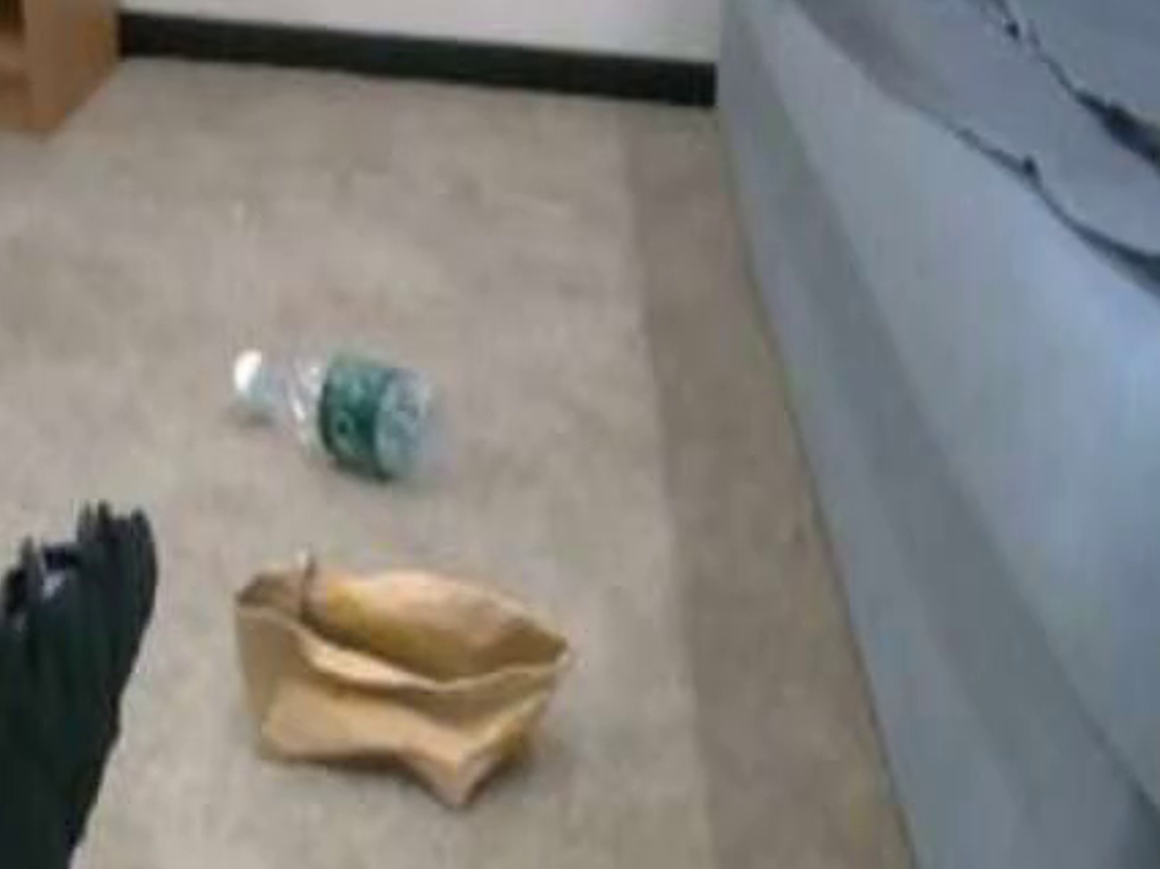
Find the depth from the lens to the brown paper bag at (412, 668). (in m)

Somewhere near 0.759 m.

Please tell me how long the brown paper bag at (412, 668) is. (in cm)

It measures roughly 17.0 cm.

